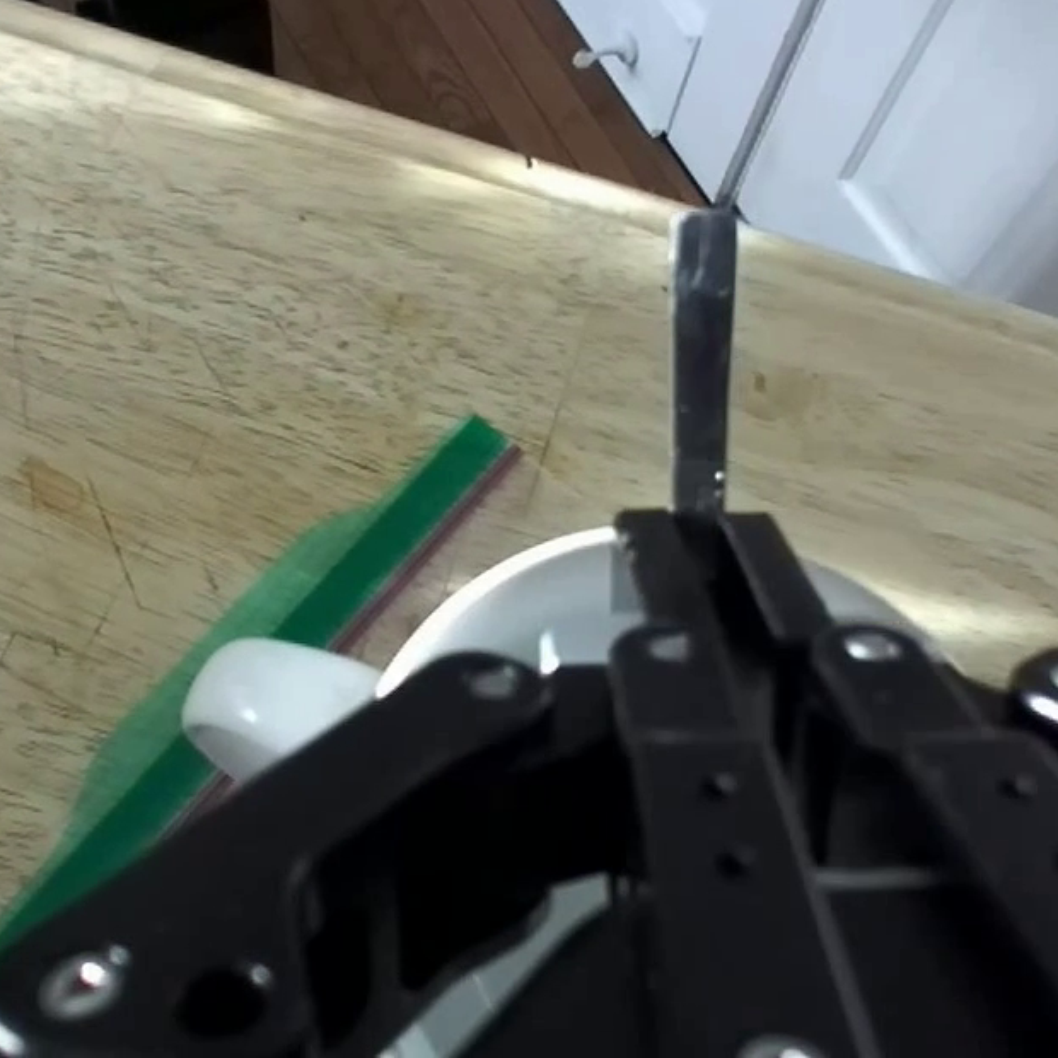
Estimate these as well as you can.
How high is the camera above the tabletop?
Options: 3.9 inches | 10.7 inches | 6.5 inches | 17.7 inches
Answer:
10.7 inches
